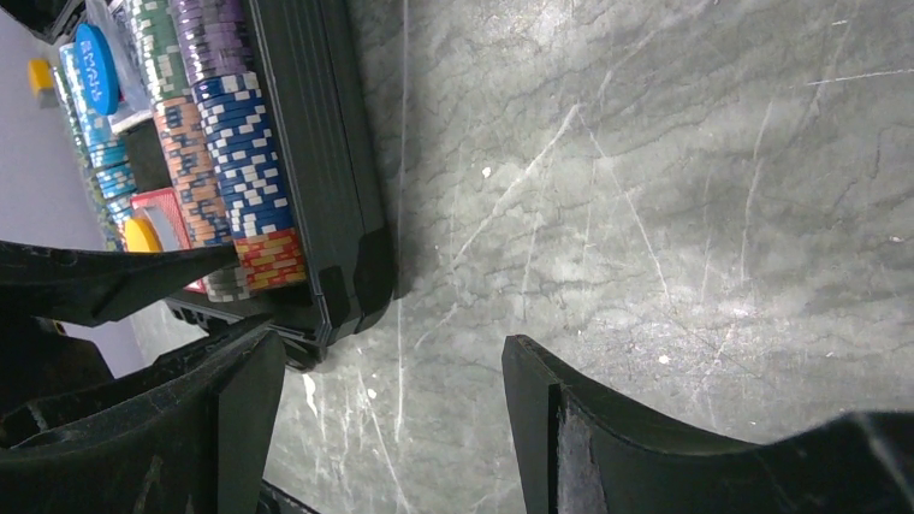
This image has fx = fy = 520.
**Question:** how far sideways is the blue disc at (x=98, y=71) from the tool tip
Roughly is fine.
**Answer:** Left by 17 centimetres.

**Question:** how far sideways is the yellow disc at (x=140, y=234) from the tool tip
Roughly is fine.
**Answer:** Left by 16 centimetres.

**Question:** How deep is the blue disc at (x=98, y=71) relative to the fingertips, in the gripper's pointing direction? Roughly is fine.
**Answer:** 19 centimetres.

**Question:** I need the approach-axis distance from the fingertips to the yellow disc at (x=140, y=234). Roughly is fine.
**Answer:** 14 centimetres.

